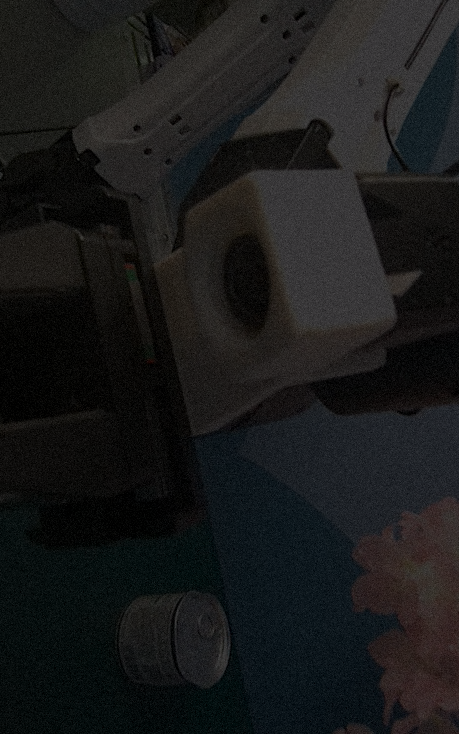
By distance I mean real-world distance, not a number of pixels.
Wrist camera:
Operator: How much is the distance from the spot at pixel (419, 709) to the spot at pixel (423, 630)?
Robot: ~0.04 m.
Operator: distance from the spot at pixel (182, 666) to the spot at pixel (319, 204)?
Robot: ~0.48 m.
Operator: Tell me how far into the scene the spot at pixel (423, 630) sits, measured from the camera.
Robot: ~0.33 m.
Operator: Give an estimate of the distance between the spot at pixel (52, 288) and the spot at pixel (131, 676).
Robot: ~0.47 m.
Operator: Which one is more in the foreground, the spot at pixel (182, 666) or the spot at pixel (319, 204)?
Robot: The spot at pixel (319, 204).
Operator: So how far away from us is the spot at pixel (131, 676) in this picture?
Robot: ~0.52 m.
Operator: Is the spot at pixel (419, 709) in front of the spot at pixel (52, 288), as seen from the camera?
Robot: No.
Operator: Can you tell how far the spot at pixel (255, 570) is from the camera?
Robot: ~0.68 m.
